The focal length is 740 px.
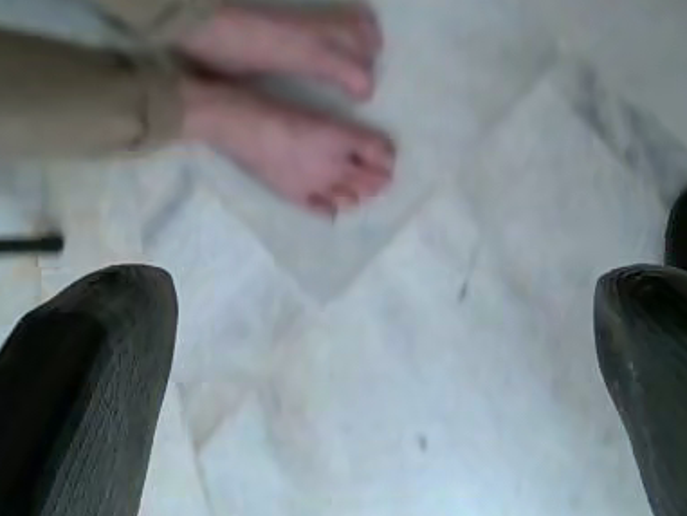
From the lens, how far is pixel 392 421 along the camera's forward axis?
0.696 meters

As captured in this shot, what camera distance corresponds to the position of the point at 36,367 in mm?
69

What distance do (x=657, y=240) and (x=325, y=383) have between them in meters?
0.329

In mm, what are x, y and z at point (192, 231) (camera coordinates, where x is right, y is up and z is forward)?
(-156, 28, 750)

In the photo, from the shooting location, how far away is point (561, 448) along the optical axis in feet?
2.106

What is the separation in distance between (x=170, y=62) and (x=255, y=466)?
1.345 feet

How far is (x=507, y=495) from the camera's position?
2.177 ft

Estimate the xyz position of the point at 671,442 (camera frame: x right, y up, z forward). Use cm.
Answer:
(3.7, -2.1, 8.3)

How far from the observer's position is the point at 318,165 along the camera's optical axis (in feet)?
2.159

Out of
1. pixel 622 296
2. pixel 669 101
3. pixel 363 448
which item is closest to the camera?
pixel 622 296

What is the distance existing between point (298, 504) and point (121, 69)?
45.2 centimetres

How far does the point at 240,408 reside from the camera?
0.754 metres

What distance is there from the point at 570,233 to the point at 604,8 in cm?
18.7

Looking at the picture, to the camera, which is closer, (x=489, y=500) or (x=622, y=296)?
(x=622, y=296)

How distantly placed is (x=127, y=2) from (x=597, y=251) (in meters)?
0.419

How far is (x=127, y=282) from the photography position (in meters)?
0.087

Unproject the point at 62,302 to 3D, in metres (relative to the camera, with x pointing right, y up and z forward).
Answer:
(-0.031, -0.005, 0.080)

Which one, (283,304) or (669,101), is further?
(283,304)

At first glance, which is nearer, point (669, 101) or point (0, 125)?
point (0, 125)

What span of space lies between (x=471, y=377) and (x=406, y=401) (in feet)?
0.220

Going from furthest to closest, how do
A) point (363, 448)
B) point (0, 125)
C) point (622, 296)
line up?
point (363, 448)
point (0, 125)
point (622, 296)

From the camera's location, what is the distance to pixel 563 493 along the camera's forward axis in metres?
0.646

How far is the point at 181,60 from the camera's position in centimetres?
64.0
